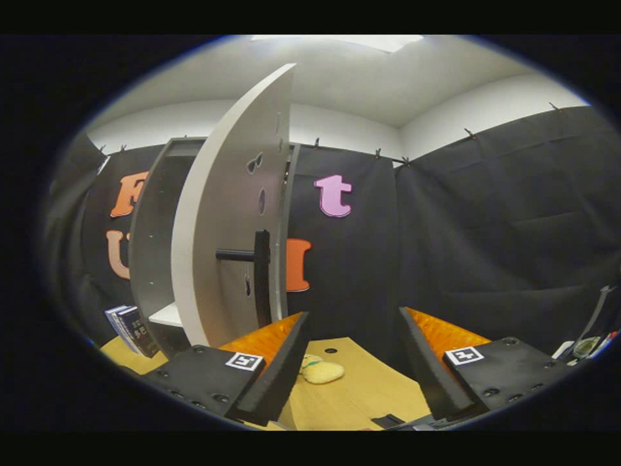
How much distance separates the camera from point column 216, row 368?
68 mm
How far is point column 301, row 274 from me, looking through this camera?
1016 mm
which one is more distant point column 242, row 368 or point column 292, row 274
point column 292, row 274
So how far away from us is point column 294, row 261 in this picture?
1014 mm
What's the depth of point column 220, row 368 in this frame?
69 mm
